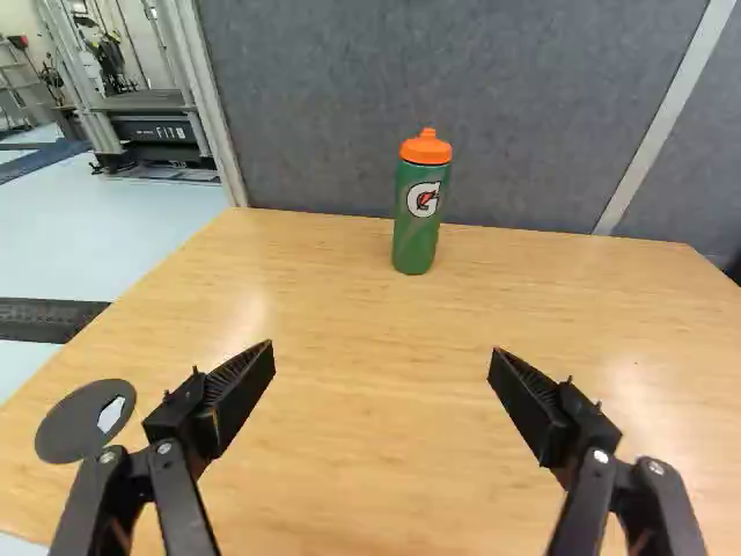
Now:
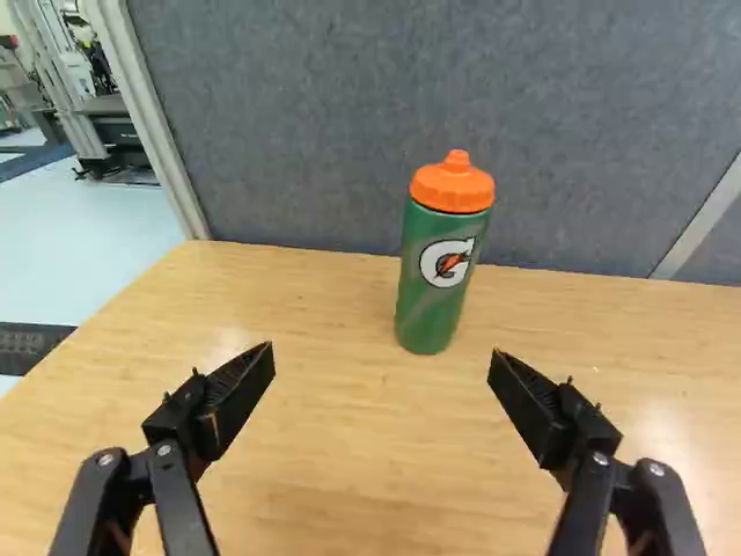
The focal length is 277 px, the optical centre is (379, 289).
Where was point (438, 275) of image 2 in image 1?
[418, 208]
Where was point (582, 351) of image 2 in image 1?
[524, 274]
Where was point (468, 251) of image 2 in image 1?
[436, 191]
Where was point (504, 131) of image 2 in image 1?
[471, 120]
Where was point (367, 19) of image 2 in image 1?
[373, 42]
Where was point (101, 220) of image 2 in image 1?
[120, 211]
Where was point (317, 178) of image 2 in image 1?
[334, 157]
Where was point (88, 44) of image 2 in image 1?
[96, 44]
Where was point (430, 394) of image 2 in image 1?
[415, 294]
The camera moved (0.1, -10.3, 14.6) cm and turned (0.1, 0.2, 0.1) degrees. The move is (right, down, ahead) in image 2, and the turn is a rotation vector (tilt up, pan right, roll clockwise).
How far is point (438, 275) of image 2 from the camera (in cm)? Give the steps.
In image 1: (418, 208)
Lens distortion: small
Corrected for the turn = (418, 208) rotated by (-0.1, -0.2, -0.1) degrees = (417, 208)
Shift in y = 208 - 275 = -67 px
Pixels from centre = 208 - 289 = -81 px
Depth = (focal length * move down - pixels from centre * move ahead) / shift = (277 * (-10.3) - (-81) * 14.6) / (-67) = (-2853.1 - (-1182.6)) / (-67) = -1670.5 / (-67) = 24.9 cm
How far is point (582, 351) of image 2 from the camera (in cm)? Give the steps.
In image 1: (524, 274)
Lens distortion: small
Corrected for the turn = (524, 274) rotated by (-0.1, -0.2, -0.1) degrees = (523, 274)
Shift in y = 274 - 351 = -77 px
Pixels from centre = 274 - 289 = -15 px
Depth = (focal length * move down - pixels from centre * move ahead) / shift = (277 * (-10.3) - (-15) * 14.6) / (-77) = (-2853.1 - (-219)) / (-77) = -2634.1 / (-77) = 34.2 cm
